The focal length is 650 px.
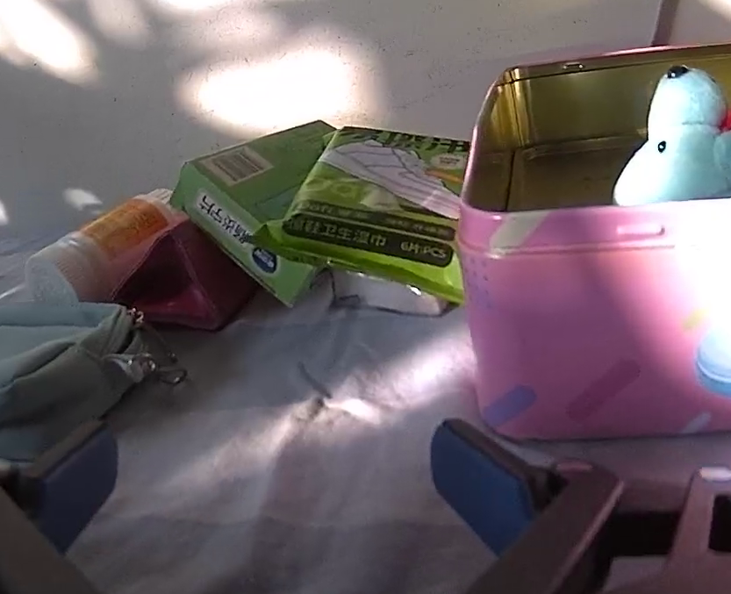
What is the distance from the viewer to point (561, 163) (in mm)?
408

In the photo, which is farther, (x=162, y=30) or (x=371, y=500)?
(x=162, y=30)

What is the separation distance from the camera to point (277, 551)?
171 mm

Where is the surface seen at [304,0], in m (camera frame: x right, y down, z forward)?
(-0.041, -0.220, 0.450)

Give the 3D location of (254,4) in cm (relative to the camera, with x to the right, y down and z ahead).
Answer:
(-8.0, -22.2, 45.6)

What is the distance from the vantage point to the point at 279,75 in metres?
0.48

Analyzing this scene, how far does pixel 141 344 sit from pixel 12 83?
39.3 cm

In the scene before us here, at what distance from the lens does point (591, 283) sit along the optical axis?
0.16 meters

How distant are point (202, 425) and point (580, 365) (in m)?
0.14

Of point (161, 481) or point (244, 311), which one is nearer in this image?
point (161, 481)

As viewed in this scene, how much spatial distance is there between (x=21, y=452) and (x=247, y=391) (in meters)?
0.09

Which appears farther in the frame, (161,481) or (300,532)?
(161,481)

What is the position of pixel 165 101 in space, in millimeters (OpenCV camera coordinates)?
(-162, -162, 503)

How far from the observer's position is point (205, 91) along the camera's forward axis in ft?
1.63

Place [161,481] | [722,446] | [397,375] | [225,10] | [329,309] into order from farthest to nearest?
1. [225,10]
2. [329,309]
3. [397,375]
4. [161,481]
5. [722,446]

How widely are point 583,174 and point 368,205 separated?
7.22 inches

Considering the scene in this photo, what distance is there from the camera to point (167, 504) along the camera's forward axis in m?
0.20

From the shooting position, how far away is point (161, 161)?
0.53 meters

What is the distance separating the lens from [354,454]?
20.3 centimetres

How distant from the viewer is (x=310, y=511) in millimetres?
183

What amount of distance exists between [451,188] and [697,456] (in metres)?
0.16

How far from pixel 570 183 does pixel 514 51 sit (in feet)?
0.44

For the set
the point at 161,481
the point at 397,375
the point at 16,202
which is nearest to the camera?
the point at 161,481
